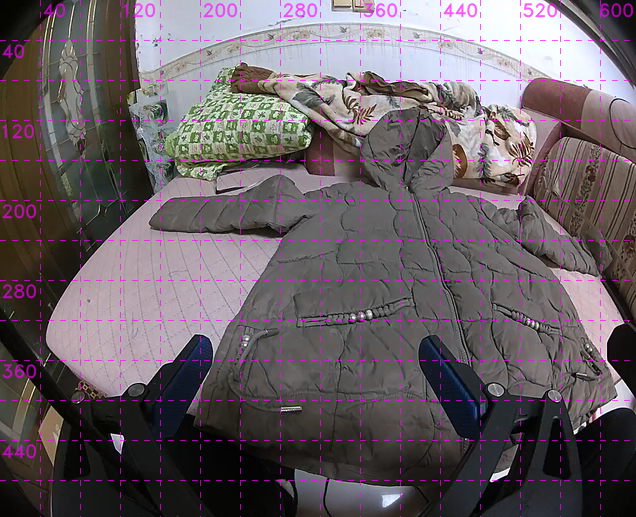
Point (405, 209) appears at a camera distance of 48.8 centimetres.
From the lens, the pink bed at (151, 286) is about 35.9 centimetres away.
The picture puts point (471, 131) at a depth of 59.9 centimetres.
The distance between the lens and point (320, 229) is 42.0 centimetres.
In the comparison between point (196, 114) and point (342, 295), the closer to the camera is point (342, 295).
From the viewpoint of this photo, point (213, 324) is 30.2 centimetres away.
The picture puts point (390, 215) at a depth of 46.8 centimetres.
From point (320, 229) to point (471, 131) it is 65.7 centimetres.
